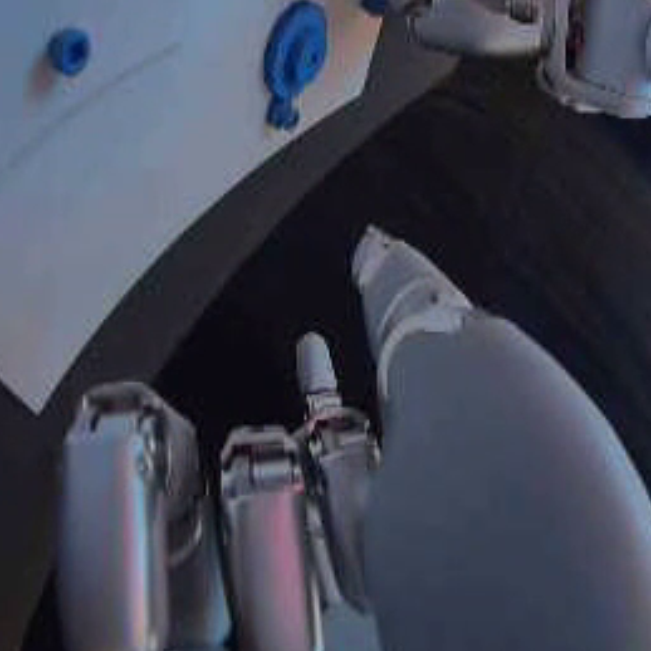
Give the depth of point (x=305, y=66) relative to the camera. 0.231 meters
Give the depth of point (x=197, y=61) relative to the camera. 0.176 meters
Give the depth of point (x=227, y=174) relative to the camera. 0.261 meters
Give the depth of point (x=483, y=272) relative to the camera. 0.910 meters
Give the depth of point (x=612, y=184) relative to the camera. 1.344 meters
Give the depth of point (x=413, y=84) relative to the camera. 0.536 meters
